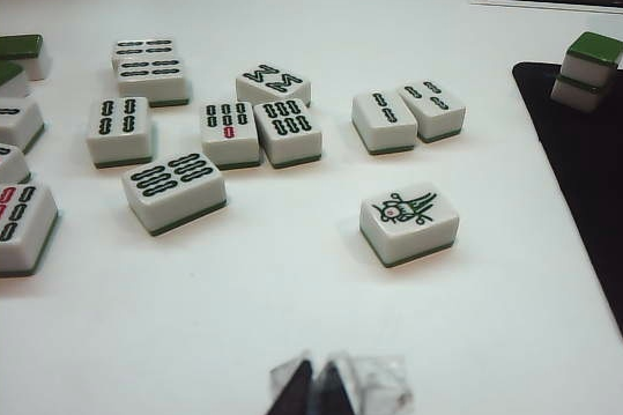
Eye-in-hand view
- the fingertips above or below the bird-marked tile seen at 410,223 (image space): Below
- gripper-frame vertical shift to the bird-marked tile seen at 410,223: Down: 0.071 meters
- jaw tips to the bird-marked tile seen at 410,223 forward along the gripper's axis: 0.153 meters
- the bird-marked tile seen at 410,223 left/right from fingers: Right: 0.029 meters
